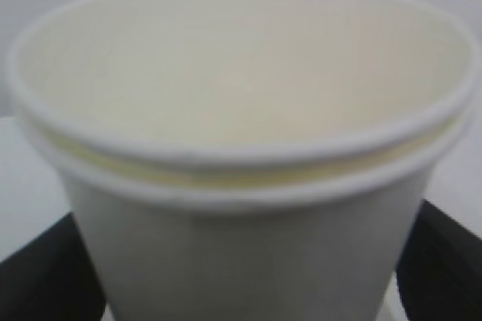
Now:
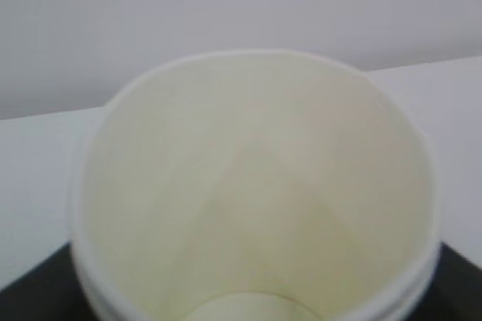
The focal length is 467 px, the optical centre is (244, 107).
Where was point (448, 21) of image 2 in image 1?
[457, 22]
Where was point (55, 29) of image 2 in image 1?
[4, 22]
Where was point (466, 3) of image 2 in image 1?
[478, 2]
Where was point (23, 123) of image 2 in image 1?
out of view
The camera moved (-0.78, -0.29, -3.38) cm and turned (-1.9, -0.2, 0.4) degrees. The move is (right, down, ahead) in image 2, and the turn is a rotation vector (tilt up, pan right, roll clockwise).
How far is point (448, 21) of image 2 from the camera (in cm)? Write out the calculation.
In image 1: (457, 22)
Lens distortion: small
With the camera's turn undone = (457, 22) rotated by (1.9, 0.2, -0.4) degrees = (460, 4)
Shift in y = 4 - 21 = -17 px
Pixels from centre = 4 - 107 = -103 px
Depth = (focal length · move down - pixels from centre · move ahead) / shift = (467 · (-0.29) - (-103) · (-3.38)) / (-17) = (-135.43 - 348.14) / (-17) = -483.57 / (-17) = 28.4 cm
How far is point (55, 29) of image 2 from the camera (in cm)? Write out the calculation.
In image 1: (4, 22)
Lens distortion: small
With the camera's turn undone = (4, 22) rotated by (1.9, 0.2, -0.4) degrees = (4, 8)
Shift in x = 4 - 55 = -51 px
Pixels from centre = 4 - 244 = -240 px
Depth = (focal length · move right - pixels from centre · move ahead) / shift = (467 · (-0.78) - (-240) · (-3.38)) / (-51) = (-364.26 - 811.2) / (-51) = -1175.46 / (-51) = 23.0 cm
